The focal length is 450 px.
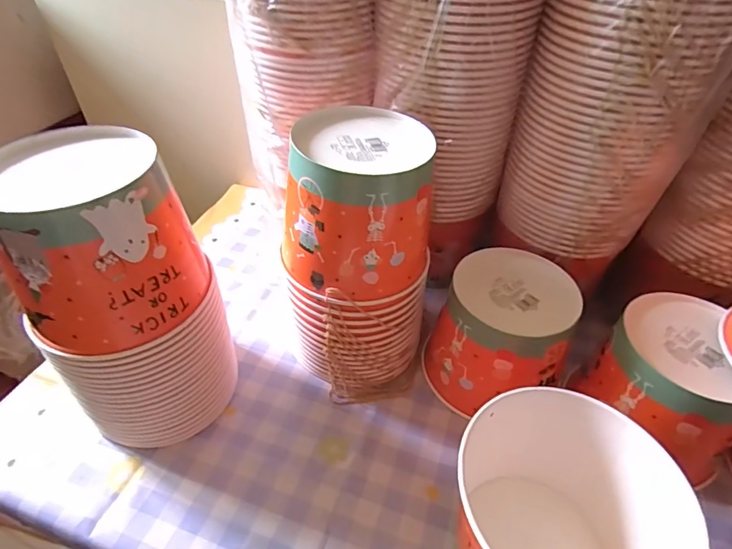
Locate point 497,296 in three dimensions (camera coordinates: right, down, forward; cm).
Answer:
(13.9, 2.3, 47.9)

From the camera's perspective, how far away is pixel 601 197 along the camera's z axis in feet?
1.515

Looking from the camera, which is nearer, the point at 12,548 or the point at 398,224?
the point at 398,224

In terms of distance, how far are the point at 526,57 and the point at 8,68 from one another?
1128 mm

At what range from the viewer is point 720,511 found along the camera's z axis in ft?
1.453

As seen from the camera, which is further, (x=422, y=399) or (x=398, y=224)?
(x=422, y=399)

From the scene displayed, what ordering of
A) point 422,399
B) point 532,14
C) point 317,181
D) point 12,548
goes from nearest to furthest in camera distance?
point 317,181
point 532,14
point 422,399
point 12,548

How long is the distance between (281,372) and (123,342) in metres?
0.208

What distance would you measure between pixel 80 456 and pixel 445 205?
482mm

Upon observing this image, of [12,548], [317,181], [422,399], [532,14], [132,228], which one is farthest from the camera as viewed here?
[12,548]

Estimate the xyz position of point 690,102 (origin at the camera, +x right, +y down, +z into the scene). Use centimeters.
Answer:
(28.2, -14.9, 39.5)

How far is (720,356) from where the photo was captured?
16.60 inches

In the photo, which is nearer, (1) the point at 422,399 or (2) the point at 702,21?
(2) the point at 702,21

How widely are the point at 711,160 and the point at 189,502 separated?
1.992 ft

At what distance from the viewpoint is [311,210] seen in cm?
40.0

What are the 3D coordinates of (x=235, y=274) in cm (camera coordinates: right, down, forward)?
(-19.8, 0.0, 68.7)

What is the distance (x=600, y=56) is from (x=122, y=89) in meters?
1.079

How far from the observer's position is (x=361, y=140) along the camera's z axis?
0.431 meters

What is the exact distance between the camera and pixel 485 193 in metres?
0.556

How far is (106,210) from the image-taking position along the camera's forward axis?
0.323m

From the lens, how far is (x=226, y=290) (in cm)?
65.5

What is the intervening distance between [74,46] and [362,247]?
939mm

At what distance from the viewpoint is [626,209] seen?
47.1 cm
